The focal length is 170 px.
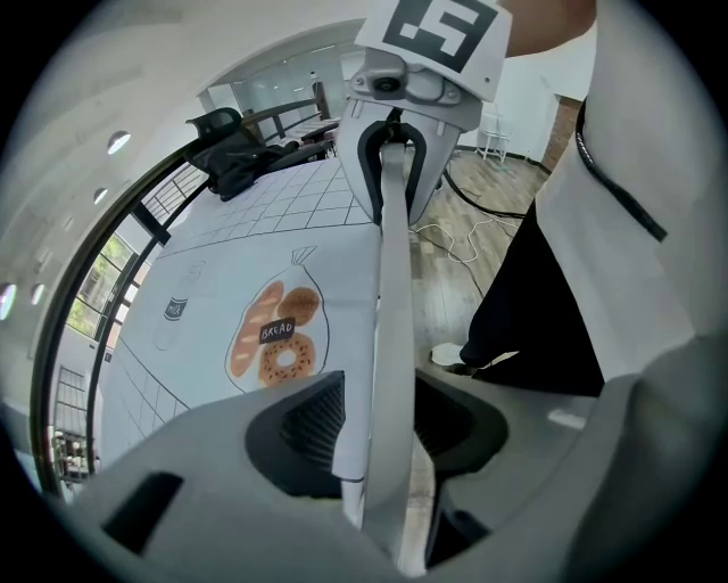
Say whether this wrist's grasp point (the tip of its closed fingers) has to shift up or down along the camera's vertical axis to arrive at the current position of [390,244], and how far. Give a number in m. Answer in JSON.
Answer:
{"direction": "up", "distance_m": 0.082}

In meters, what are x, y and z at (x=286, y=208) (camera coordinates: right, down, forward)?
(-0.175, -0.174, 0.328)

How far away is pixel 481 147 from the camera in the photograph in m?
2.046

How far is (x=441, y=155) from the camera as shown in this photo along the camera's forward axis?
0.379 ft

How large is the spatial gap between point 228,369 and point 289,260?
0.560 feet

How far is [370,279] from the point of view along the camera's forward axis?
8.21 inches

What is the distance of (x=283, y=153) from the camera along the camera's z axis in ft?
1.855

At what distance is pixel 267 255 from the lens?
0.256 m

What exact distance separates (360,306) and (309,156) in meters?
0.583

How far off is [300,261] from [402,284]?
0.191 metres

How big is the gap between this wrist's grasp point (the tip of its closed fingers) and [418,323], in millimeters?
886

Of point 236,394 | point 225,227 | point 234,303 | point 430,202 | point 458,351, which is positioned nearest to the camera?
point 236,394

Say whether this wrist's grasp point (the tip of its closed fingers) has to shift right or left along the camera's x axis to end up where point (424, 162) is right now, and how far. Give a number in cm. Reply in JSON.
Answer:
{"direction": "right", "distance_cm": 4.1}

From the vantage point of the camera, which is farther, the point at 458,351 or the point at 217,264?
the point at 458,351

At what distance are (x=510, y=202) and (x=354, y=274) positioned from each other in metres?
2.151

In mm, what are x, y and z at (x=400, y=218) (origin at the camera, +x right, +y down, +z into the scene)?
(23, -51, 115)

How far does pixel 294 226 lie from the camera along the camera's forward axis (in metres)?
0.288

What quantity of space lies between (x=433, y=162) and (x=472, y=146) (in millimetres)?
3550

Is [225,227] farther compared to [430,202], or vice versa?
[430,202]

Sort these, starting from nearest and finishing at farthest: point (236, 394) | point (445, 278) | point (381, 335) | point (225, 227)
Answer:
point (381, 335)
point (236, 394)
point (225, 227)
point (445, 278)

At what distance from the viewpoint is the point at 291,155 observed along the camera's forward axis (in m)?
0.495

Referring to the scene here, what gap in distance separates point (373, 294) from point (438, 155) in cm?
15.3

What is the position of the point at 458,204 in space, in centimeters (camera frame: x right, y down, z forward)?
(87.7, -82.9, 144.3)

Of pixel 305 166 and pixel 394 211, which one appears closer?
pixel 394 211

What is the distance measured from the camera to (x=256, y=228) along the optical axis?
1.010ft

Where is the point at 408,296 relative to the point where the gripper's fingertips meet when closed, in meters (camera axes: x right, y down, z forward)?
(0.013, -0.050, -0.022)

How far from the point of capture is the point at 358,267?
8.68 inches
